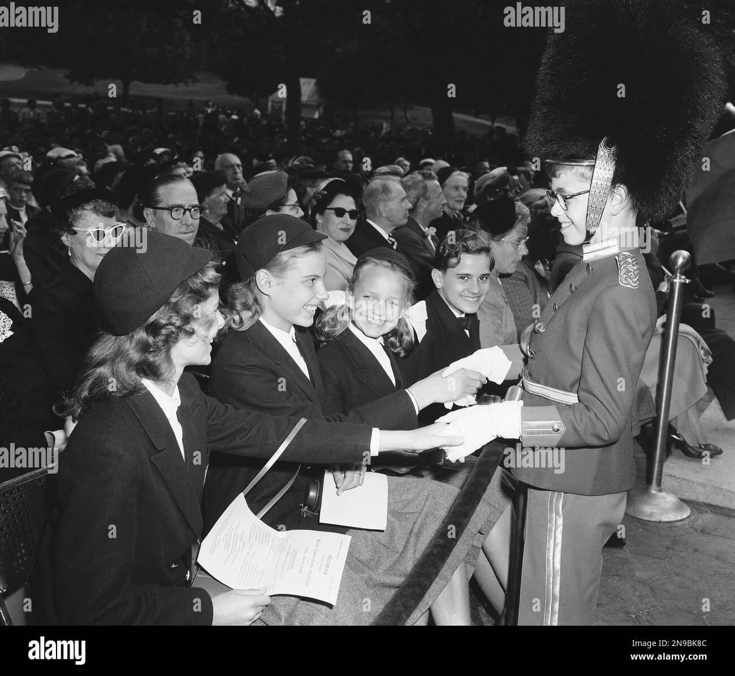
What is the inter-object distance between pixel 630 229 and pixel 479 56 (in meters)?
24.7

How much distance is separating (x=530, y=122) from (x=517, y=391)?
1021 mm

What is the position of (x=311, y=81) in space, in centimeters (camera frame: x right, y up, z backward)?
(-183, 834, -2503)

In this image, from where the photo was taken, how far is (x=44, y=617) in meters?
2.18

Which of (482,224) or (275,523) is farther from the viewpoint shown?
(482,224)

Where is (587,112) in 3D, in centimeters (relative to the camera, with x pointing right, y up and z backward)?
(75, 77, -262)

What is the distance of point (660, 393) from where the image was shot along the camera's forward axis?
5320mm

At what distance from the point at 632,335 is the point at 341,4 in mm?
22836

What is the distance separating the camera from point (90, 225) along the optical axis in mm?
4230

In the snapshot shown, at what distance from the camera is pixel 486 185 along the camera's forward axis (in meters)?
9.45

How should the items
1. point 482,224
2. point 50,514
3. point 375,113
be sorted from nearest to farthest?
point 50,514, point 482,224, point 375,113

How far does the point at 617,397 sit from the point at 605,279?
38cm

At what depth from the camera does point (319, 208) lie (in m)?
6.11

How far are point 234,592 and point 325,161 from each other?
64.7 feet

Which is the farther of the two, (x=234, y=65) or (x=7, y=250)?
(x=234, y=65)

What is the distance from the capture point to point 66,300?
3910 millimetres

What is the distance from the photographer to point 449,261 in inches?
175

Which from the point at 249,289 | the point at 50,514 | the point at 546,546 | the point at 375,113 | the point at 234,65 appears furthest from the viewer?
the point at 375,113

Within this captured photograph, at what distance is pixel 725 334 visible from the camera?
6.27 meters

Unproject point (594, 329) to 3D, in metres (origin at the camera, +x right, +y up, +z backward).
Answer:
(0.71, 0.03, -2.42)

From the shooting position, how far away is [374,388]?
350cm

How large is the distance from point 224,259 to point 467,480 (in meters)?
2.84

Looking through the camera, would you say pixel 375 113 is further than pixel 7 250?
Yes
